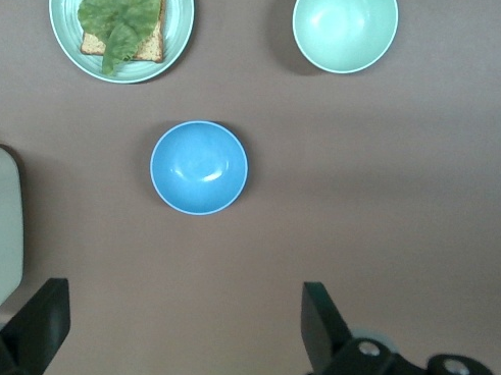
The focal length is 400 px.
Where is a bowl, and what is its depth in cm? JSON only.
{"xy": [345, 16], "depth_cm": 54.7}
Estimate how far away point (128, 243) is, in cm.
63.5
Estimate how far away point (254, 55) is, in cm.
57.3
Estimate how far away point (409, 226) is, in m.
0.61
